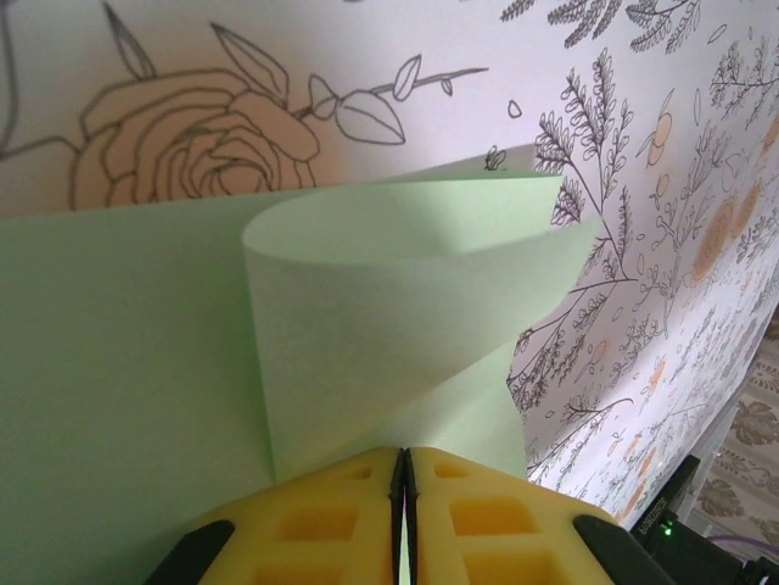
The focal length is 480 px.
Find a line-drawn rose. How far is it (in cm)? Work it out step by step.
Pixel: (715, 237)
Edges: (696, 281), (731, 198)
Apparent size = sqrt((731 - 696)^2 + (281 - 198)^2) = 90 px
Actual size ≈ 3.8 cm
Distance = focal length * actual size / apparent size = 480 * 3.8 / 90 = 20.3 cm
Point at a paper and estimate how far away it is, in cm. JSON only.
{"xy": [396, 291], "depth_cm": 6.7}
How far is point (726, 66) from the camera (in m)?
0.138
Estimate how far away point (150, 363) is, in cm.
5.3
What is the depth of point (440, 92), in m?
0.066
